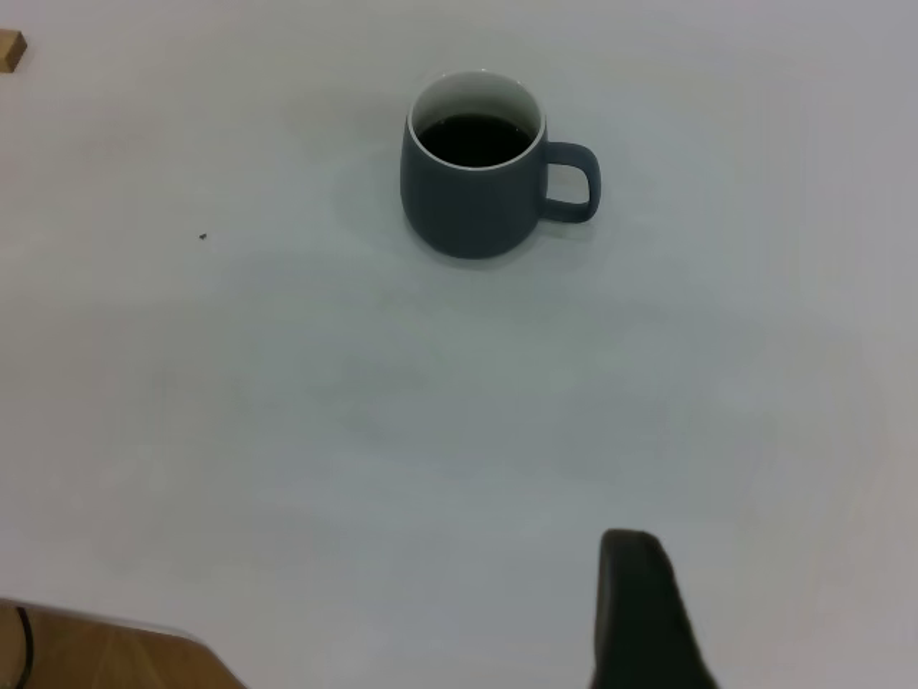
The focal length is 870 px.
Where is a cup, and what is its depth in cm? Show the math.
Pixel: (481, 188)
Endpoints: (456, 73), (522, 241)
Size in pixels = √((522 − 456)² + (241 − 73)²) = 180 px
True size ≈ 11.2 cm
Distance from the camera = focal length × true size / size in pixels = 870 × 11.2 / 180 = 54.1 cm
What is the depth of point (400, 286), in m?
0.560
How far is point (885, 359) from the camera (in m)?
0.548
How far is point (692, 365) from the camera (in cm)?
54.0
